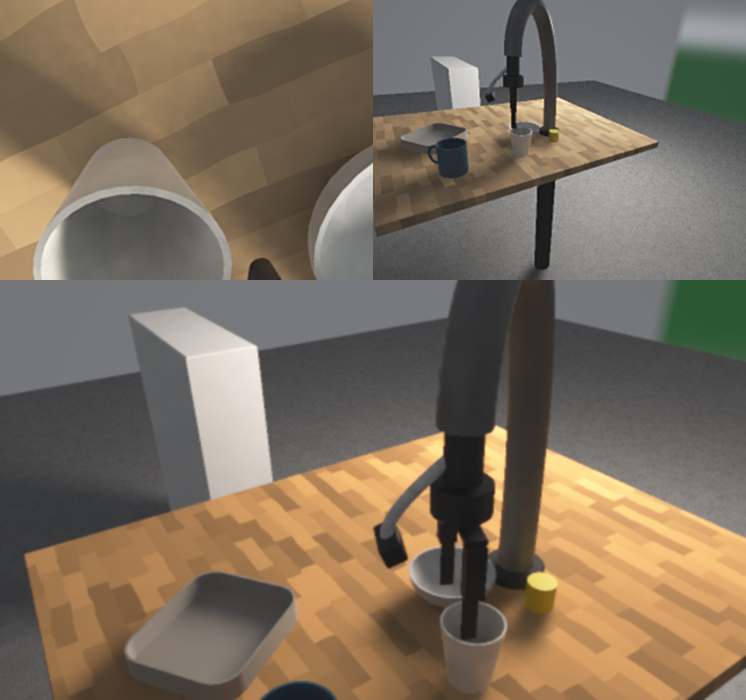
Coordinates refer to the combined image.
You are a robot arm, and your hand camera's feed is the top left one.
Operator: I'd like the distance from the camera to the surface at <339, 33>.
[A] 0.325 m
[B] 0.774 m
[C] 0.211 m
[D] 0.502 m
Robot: C
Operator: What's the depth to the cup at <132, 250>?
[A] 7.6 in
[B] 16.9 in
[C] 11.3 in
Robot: A
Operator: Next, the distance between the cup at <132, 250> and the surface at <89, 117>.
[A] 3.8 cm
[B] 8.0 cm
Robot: B
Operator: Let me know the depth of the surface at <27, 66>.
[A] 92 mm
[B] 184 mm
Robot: B
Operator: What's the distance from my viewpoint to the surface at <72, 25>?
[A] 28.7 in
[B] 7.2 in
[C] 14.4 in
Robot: B
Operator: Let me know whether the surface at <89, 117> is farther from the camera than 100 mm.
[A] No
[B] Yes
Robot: B
